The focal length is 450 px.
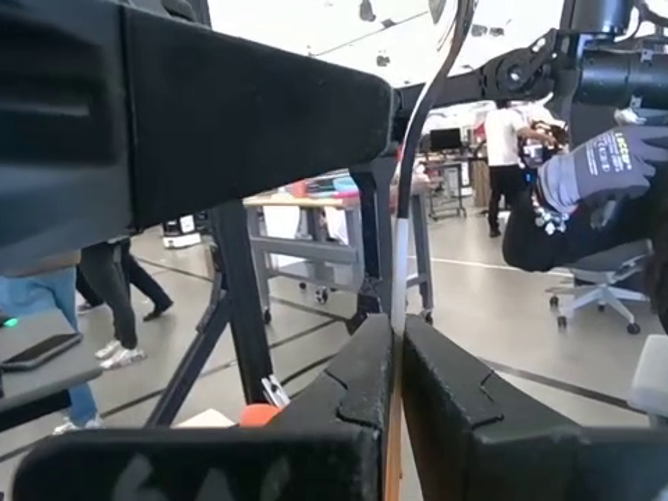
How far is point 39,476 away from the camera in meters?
0.037

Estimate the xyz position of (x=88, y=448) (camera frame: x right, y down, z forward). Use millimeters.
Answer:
(-19, 16, 36)

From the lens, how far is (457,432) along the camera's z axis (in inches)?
2.43

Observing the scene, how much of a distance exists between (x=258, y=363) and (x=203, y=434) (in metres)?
0.613

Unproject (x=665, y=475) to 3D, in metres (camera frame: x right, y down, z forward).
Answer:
(0.027, 0.018, 0.034)

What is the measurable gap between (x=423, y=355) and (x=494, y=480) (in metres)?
0.032

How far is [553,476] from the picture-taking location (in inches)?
1.49

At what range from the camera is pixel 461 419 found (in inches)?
2.36

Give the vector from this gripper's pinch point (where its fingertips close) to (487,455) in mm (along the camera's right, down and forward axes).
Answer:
(3, 4, -57)

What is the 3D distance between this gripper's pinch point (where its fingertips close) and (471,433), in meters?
0.052

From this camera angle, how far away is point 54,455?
36 millimetres

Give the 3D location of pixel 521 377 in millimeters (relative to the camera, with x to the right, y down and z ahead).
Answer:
(980, 667, 2306)

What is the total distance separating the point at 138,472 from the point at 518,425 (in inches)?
1.77

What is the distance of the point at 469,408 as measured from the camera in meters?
0.061

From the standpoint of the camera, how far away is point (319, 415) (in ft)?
0.199

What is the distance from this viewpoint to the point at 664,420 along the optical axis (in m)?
0.774

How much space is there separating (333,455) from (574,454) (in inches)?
0.76

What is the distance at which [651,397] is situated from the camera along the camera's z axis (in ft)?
2.537
